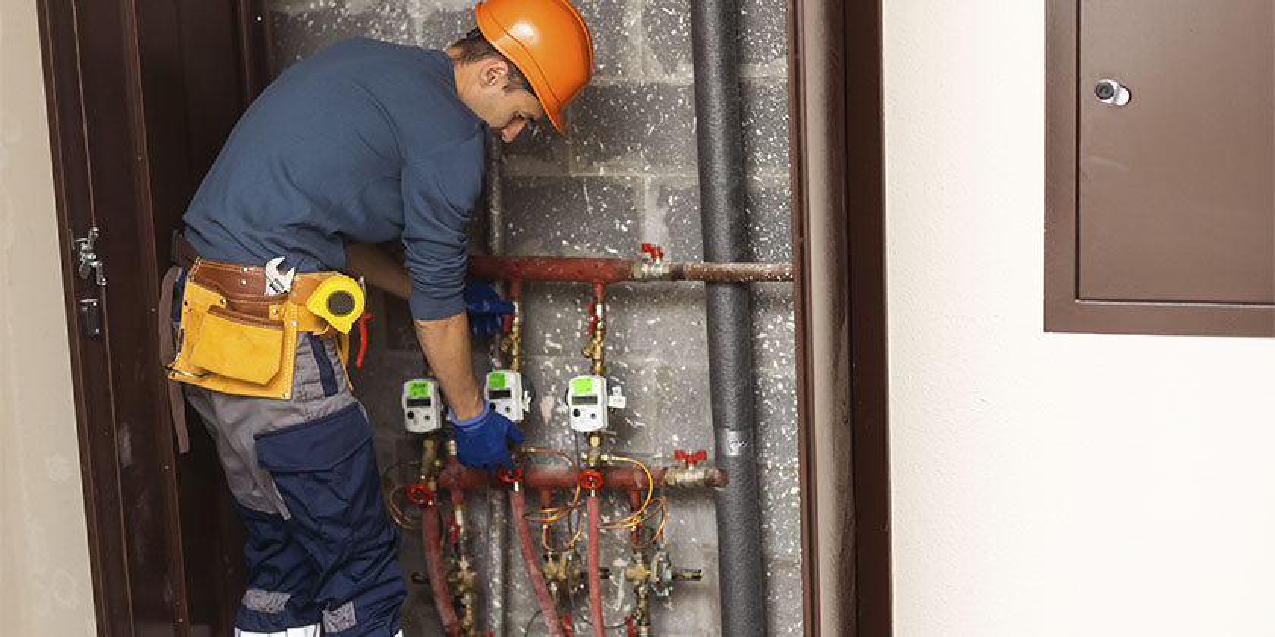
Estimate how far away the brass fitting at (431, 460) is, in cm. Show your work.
Opposite edges: (435, 434), (430, 486)
Real size ≈ 10.6 cm
Apparent size = sqrt((435 - 430)^2 + (486 - 434)^2) = 52 px
Focal length ≈ 1210 px
Distance = focal length * real size / apparent size = 1210 * 10.6 / 52 = 246.7 cm
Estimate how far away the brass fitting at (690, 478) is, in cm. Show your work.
Opposite edges: (662, 476), (726, 477)
Real size ≈ 11.8 cm
Apparent size = sqrt((726 - 662)^2 + (477 - 476)^2) = 64 px
Distance = focal length * real size / apparent size = 1210 * 11.8 / 64 = 223.1 cm
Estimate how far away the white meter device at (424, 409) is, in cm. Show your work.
Opposite edges: (421, 377), (421, 434)
Real size ≈ 11.0 cm
Apparent size = 434 - 377 = 57 px
Distance = focal length * real size / apparent size = 1210 * 11.0 / 57 = 233.5 cm
